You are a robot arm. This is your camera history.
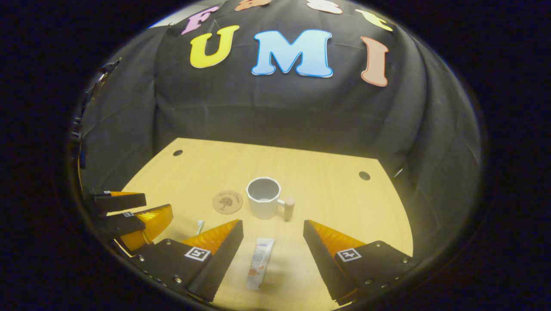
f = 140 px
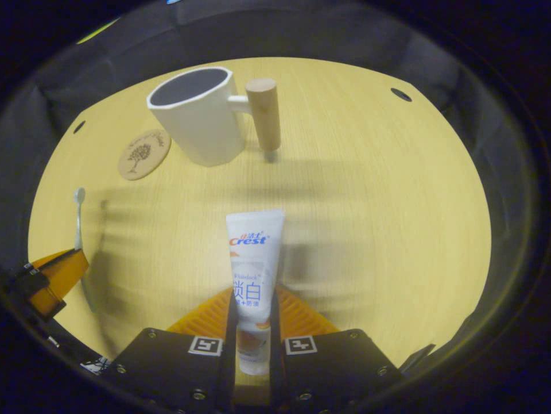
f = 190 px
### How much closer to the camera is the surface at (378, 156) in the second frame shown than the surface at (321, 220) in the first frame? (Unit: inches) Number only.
4.9

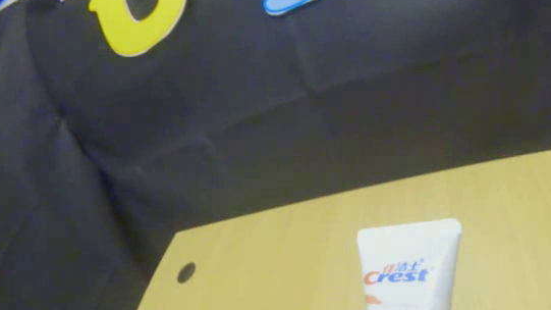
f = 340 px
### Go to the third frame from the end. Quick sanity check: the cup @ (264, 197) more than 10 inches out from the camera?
yes

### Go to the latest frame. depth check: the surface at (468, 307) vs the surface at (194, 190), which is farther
surface at (194, 190)

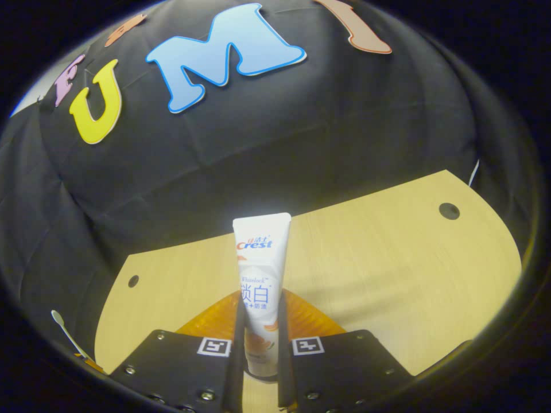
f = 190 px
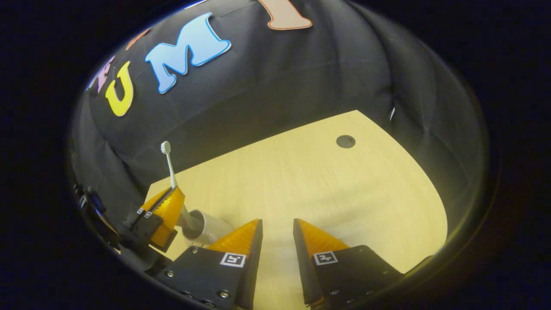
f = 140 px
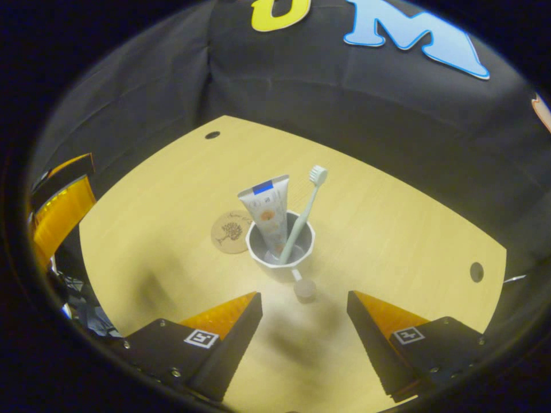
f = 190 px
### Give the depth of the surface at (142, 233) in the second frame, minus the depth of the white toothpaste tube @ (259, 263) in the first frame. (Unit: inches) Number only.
-2.3

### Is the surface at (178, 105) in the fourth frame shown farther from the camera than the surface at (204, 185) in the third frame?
no

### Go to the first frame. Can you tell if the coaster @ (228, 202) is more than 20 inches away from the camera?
no

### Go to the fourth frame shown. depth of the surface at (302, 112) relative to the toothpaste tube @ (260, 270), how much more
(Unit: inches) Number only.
9.5

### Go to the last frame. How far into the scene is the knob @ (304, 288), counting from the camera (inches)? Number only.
6.2

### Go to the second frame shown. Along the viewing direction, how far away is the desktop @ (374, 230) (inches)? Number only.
6.5

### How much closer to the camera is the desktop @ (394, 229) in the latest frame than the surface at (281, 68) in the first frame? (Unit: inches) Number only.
7.8

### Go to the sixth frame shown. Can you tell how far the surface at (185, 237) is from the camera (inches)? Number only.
12.9

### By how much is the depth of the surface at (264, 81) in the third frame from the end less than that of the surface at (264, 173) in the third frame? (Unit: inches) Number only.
17.4

